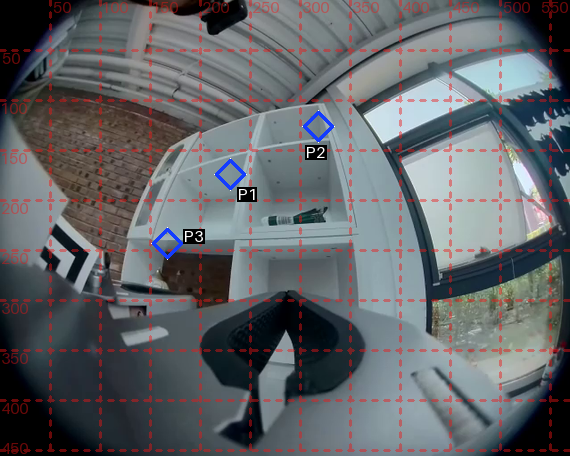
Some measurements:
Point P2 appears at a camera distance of 57.0 cm.
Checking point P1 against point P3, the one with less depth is point P3.
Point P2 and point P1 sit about 49.5 cm from each other.
